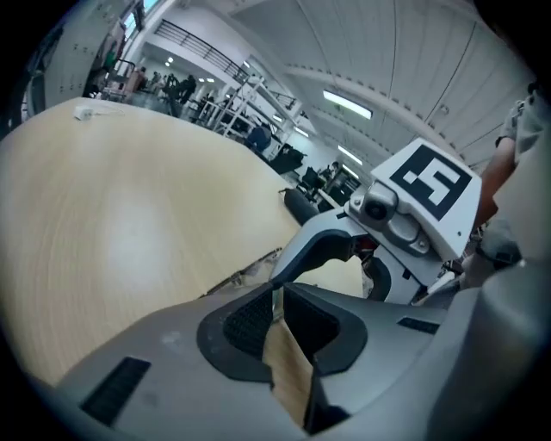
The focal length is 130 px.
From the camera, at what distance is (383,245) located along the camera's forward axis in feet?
0.344

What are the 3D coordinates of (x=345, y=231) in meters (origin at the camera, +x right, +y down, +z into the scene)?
(0.075, 0.011, 0.133)

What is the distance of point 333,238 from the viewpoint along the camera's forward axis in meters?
0.143

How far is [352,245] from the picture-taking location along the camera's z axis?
142 mm

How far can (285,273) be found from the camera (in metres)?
0.136

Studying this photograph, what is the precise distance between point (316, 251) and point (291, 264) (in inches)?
1.52

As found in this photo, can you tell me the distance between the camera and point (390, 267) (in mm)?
96

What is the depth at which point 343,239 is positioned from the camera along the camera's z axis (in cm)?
14.0

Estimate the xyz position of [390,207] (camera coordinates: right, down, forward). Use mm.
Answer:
(99, -12, 93)

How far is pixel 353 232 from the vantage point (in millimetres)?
129

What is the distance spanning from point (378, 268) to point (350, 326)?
0.252ft

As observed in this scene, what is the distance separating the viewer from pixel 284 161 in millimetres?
1394

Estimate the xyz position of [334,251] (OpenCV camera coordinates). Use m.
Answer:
(0.076, 0.042, 0.165)

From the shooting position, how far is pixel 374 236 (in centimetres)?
11.3
